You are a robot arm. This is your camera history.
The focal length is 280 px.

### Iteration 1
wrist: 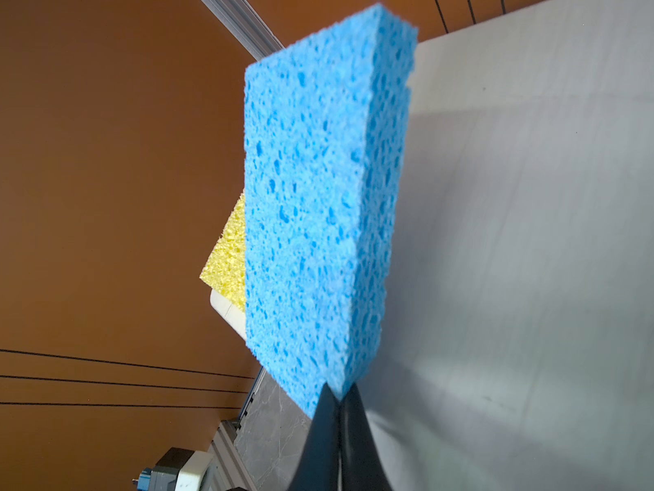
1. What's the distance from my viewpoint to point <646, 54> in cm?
Around 9 centimeters.

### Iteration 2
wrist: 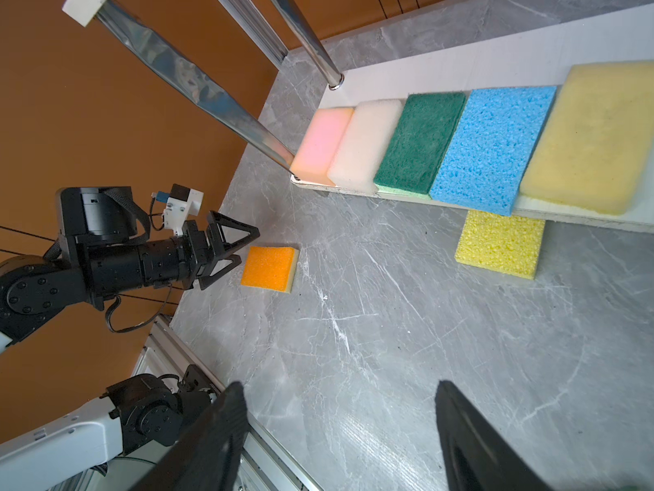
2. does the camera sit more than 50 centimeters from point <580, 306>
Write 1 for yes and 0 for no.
0
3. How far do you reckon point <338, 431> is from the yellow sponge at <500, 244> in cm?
28 centimeters or so.
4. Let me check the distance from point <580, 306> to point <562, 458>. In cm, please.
I get 12 centimeters.

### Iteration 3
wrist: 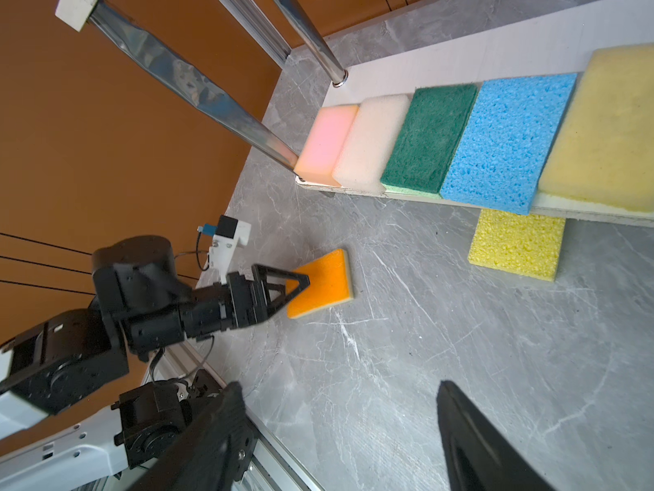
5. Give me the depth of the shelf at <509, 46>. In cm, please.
Looks like 28 centimeters.
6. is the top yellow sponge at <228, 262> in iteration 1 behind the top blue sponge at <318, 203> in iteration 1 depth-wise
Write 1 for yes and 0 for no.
1
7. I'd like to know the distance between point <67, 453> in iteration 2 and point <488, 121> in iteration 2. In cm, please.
It's about 57 centimeters.
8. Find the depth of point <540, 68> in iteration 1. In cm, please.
I'd say 11 centimeters.
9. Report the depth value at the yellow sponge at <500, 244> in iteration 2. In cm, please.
29 centimeters or so.
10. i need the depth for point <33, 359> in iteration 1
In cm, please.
45 centimeters, roughly.
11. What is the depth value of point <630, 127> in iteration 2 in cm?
About 19 centimeters from the camera.
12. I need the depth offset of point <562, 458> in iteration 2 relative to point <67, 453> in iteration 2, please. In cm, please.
I'd say -11 centimeters.
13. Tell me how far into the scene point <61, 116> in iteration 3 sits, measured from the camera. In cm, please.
Depth: 51 centimeters.
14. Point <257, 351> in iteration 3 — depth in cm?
It's 48 centimeters away.
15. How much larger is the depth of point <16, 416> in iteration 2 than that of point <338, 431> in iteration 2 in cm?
The gap is 22 centimeters.
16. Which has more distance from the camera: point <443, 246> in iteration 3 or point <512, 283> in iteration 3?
The more distant is point <443, 246> in iteration 3.
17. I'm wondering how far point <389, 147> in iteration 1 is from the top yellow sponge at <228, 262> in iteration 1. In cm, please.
Estimated: 14 centimeters.
